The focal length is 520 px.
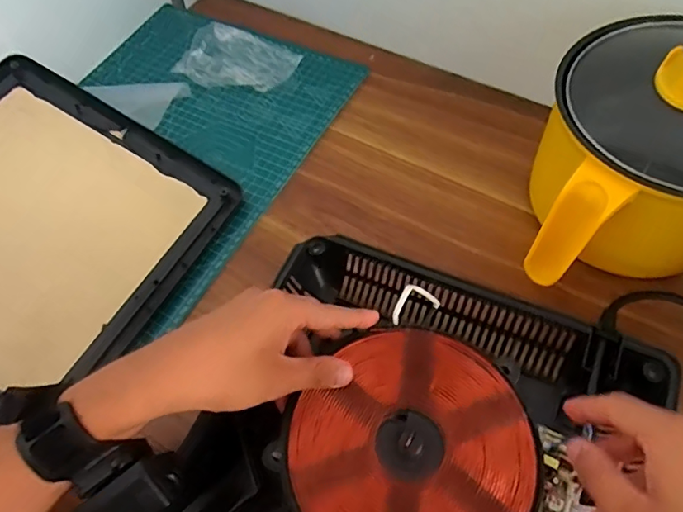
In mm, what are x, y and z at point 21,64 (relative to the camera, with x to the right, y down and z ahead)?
(-322, -194, 509)

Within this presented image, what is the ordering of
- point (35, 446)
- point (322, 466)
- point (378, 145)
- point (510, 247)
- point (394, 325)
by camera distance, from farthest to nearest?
1. point (378, 145)
2. point (510, 247)
3. point (394, 325)
4. point (322, 466)
5. point (35, 446)

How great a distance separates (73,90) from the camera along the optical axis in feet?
1.704

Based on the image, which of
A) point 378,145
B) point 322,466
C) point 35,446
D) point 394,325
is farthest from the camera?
point 378,145

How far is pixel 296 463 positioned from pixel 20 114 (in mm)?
421

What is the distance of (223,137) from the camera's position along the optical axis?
541 millimetres

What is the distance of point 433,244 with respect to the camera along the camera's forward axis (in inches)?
18.81

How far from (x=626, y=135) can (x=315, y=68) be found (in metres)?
0.318

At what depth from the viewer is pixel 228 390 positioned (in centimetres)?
29.7

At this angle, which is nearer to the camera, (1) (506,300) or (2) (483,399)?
(2) (483,399)

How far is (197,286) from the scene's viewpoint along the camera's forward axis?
45.6cm

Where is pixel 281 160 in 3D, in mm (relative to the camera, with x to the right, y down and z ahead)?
(-61, -96, 521)

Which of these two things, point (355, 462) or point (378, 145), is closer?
point (355, 462)

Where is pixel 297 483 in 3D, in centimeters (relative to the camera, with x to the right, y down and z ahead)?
(-2.7, 13.9, 32.1)

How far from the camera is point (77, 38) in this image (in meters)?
0.663

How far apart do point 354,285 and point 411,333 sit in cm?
7.1

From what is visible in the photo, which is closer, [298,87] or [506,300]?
[506,300]

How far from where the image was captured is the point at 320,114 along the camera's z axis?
552mm

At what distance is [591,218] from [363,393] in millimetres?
190

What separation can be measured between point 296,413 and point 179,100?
0.392 meters

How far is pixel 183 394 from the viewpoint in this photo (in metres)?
0.284

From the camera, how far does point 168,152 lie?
510 mm

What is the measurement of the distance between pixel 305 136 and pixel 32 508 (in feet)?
1.274
